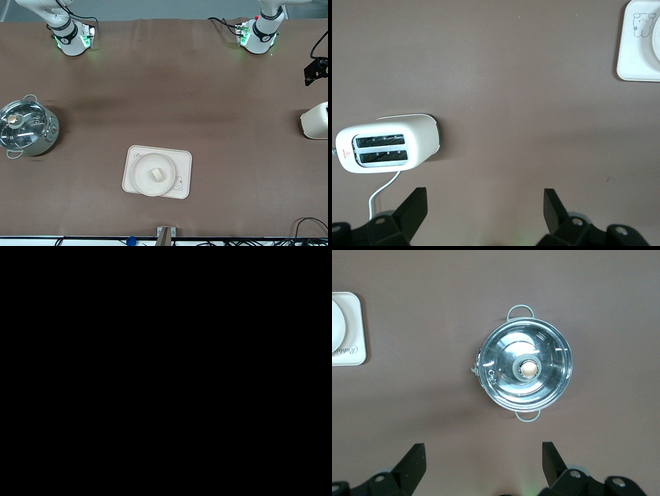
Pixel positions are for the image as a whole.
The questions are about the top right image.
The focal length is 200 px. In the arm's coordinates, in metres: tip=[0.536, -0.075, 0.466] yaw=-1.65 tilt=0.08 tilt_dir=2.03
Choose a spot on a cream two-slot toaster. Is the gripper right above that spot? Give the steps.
Cream two-slot toaster: at (388, 143)
Going straight down, the gripper lands at: (504, 126)
Offset right in the picture ≈ -0.297 m
Offset up in the picture ≈ -0.025 m
Picture right, in the arm's axes = (cos(yaw), sin(yaw)) = (cos(-1.65), sin(-1.65)) = (-0.079, -0.997)
Picture up, in the arm's axes = (-sin(yaw), cos(yaw)) = (0.997, -0.079)
Move = offset right × picture right + offset up × picture up = -0.297 × (-0.079, -0.997) + (-0.025) × (0.997, -0.079) = (-0.001, 0.298) m
New position = tip + move = (0.536, -0.075) + (-0.001, 0.298) = (0.535, 0.223) m
Length of the move = √((-0.001)² + 0.298²) = 0.298 m
Lined up (within 0.02 m)? 0.298 ≥ 0.02, so no
